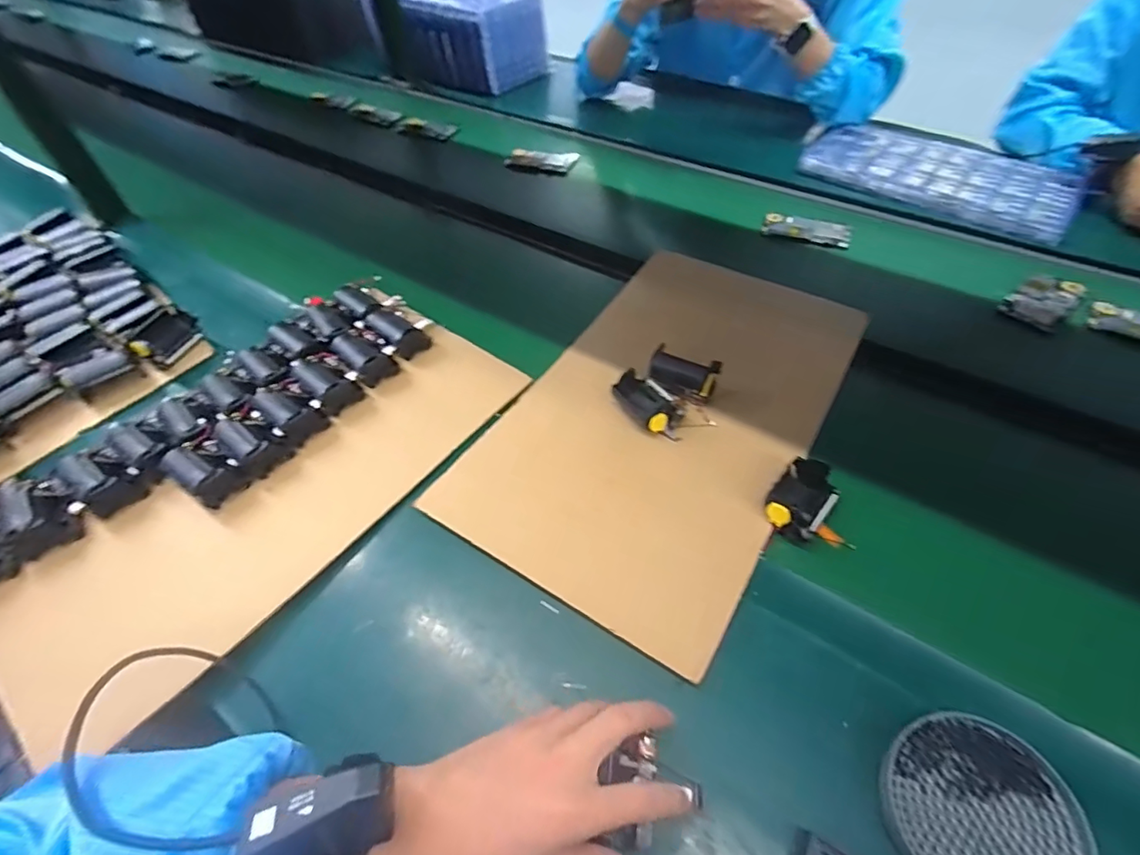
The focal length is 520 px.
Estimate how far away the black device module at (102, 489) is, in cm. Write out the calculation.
Edges: (73, 453), (131, 505)
Physical size ≈ 7.9 cm
Apparent size = √((131 − 73)² + (505 − 453)²) = 78 px
Distance from the camera = focal length × physical size / apparent size = 520 × 7.9 / 78 = 52.7 cm
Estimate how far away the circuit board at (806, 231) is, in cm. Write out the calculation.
Edges: (762, 222), (850, 239)
Physical size ≈ 14.1 cm
Apparent size = √((850 − 762)² + (239 − 222)²) = 90 px
Distance from the camera = focal length × physical size / apparent size = 520 × 14.1 / 90 = 81.5 cm
